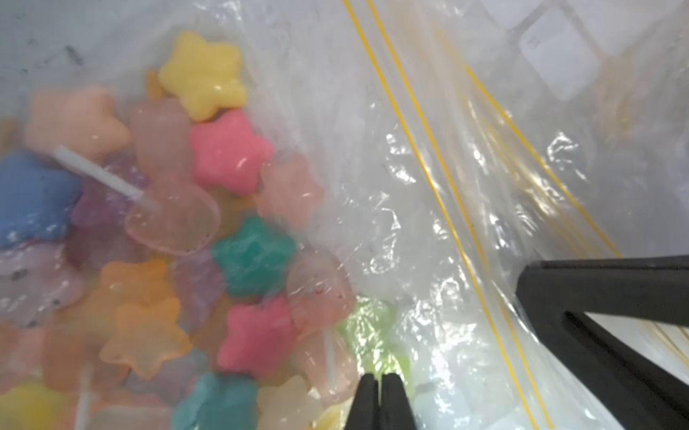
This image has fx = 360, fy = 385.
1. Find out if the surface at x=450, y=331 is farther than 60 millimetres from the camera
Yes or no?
Yes.
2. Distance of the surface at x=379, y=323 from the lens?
131 millimetres.
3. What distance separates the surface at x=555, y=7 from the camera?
115 millimetres.
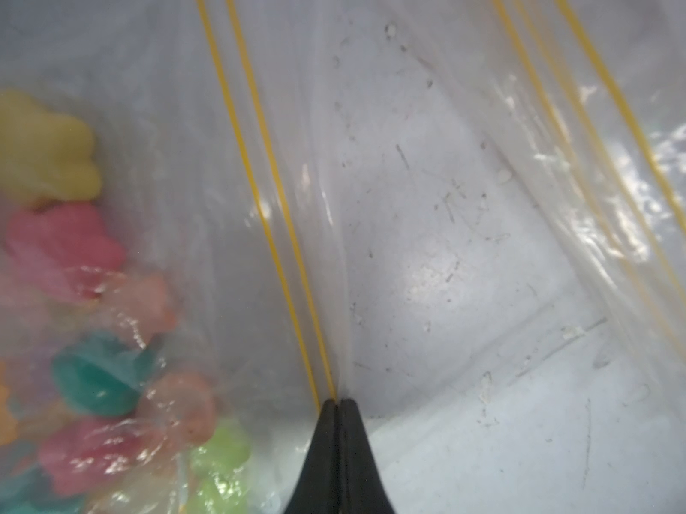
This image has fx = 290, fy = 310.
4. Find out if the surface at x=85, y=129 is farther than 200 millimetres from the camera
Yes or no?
No.
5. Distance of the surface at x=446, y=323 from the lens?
92 millimetres.
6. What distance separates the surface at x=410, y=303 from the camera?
89 millimetres.
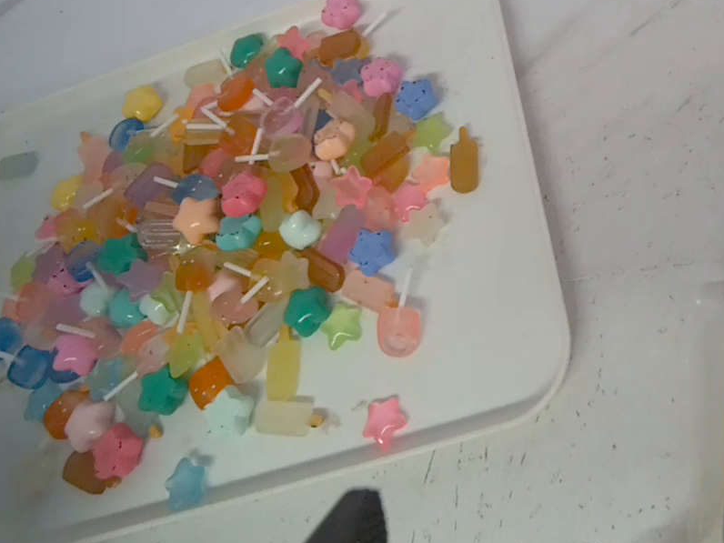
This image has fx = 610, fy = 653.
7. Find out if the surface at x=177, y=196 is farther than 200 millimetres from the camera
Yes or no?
Yes.
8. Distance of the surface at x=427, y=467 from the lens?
302 millimetres.
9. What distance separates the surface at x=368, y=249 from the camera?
329 millimetres.
